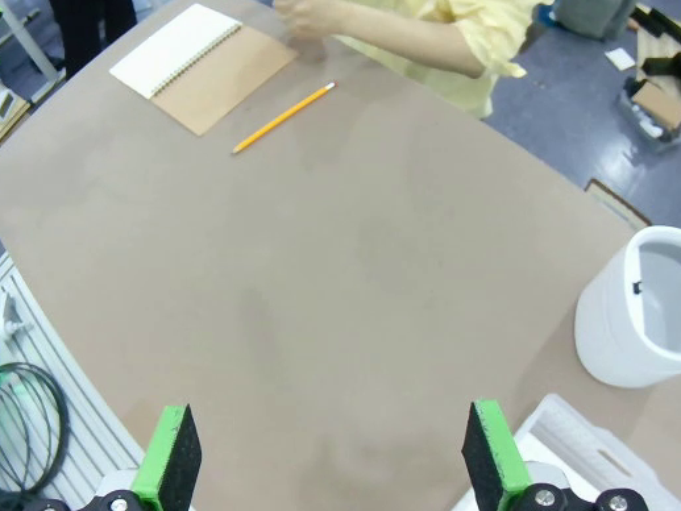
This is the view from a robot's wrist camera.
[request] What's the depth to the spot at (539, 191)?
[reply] 22.5 inches
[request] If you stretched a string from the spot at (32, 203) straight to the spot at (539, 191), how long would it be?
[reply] 29.0 inches
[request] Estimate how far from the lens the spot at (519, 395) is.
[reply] 18.6 inches
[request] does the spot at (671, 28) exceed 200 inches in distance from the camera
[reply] no
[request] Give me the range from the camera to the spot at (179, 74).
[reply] 28.0 inches
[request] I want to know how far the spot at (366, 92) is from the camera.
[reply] 25.9 inches
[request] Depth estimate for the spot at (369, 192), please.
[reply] 23.1 inches
